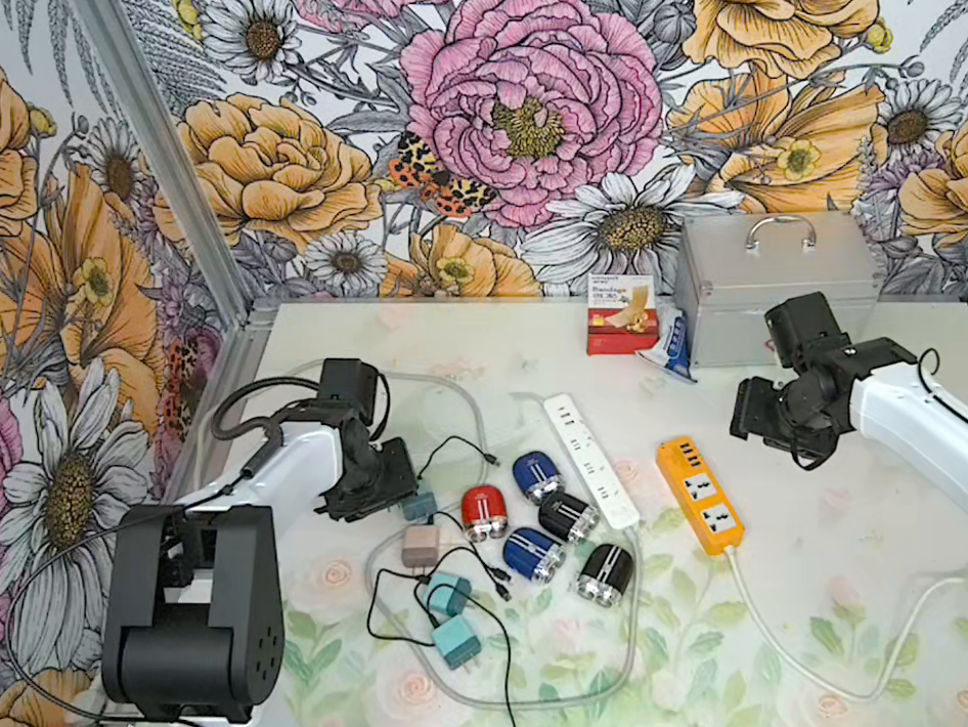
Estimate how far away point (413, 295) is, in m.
1.272
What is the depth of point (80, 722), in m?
0.857
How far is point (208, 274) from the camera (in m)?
1.192
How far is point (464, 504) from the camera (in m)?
0.988
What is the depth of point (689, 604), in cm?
92.3
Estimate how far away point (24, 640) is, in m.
0.795
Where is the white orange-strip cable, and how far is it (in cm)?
(737, 578), 93.5 cm
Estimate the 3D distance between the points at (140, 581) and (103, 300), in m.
0.571
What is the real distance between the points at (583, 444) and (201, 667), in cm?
61.2
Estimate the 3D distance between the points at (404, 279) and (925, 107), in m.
0.793
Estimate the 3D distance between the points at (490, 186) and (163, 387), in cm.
52.9
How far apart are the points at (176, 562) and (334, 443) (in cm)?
17.8
